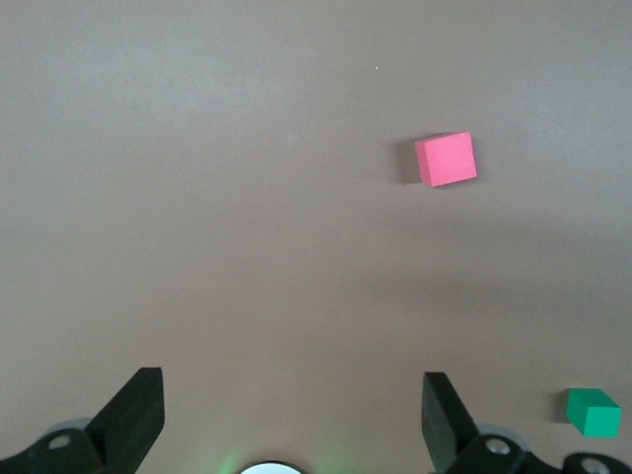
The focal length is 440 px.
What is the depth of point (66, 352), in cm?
68.9
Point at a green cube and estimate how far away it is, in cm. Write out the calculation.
Position in the image: (592, 411)
Opposite edges: (593, 389), (593, 436)
Span in the image = 436 − 389 = 47 px
True span ≈ 6.9 cm
Depth = focal length × true span ÷ span in the image = 440 × 6.9 ÷ 47 = 64.6 cm
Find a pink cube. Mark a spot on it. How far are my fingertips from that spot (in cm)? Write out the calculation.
Where the fingertips would meet: at (293, 396), depth ≈ 16.4 cm
Pink cube: at (445, 156), depth ≈ 56.7 cm
Forward = object depth − fingertip depth = 56.7 − 16.4 = 40.3 cm
Right of the fingertips ≈ 17.0 cm
Down from the fingertips ≈ -15.6 cm
Distance = √(forward² + right² + down²) = √(40.3² + 17.0² + (-15.6)²) = 46.4 cm
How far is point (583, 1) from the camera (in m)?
0.581
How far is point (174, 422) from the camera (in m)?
0.711
